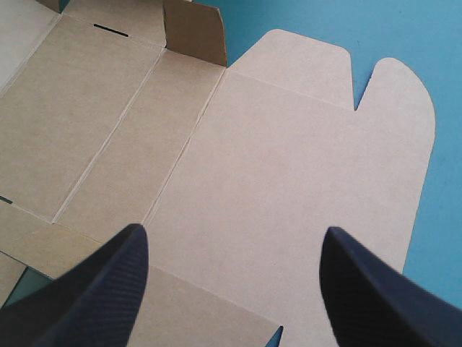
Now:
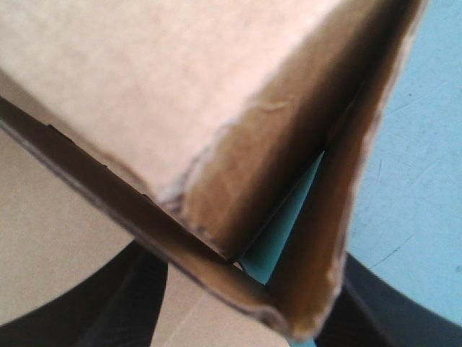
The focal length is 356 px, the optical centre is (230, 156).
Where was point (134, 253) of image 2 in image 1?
on the gripper
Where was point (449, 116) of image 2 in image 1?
[311, 82]
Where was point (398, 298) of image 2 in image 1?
on the gripper
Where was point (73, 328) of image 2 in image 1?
on the gripper
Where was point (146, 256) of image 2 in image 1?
on the gripper
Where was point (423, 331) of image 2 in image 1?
on the gripper
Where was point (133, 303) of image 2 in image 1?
on the gripper
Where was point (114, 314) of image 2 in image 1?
on the gripper
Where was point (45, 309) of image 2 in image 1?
on the gripper
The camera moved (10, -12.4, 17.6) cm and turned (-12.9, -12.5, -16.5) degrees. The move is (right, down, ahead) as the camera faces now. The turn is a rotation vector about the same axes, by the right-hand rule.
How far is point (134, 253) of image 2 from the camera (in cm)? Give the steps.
Same point in image 1: it moves with the camera, so can't triangulate
Depth: about 9.7 cm
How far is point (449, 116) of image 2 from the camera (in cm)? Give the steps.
Same point in image 1: (311, 82)
Lens distortion: small
Without the rotation = (311, 82) rotated by (12.9, 12.5, 16.5) degrees = (441, 26)
Parallax in y = 26 - 116 = -90 px
Pixels from centre = 26 - 156 = -130 px
Depth = (focal length * move down - pixels from centre * move ahead) / parallax = (356 * (-12.4) - (-130) * 17.6) / (-90) = (-4414.4 - (-2288)) / (-90) = -2126.4 / (-90) = 23.6 cm
